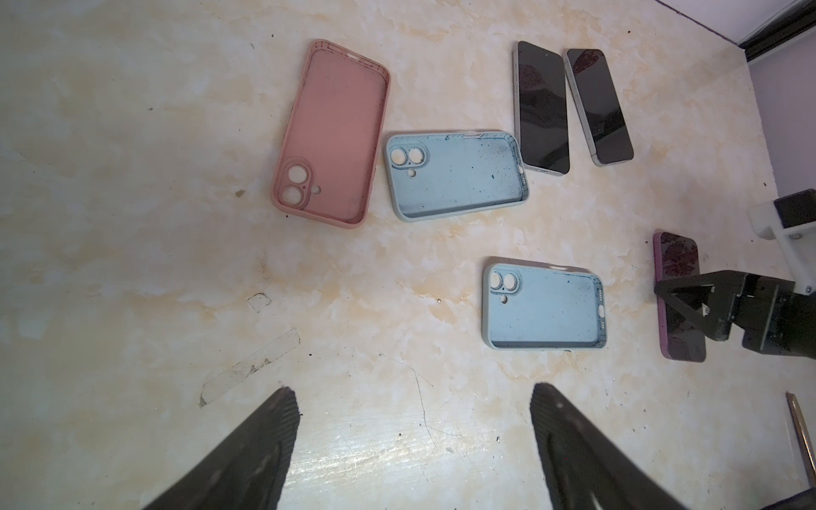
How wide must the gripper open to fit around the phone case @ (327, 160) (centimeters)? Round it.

about 7 centimetres

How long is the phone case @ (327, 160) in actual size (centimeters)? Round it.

about 15 centimetres

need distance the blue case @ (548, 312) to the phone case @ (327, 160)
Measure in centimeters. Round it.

about 25 centimetres

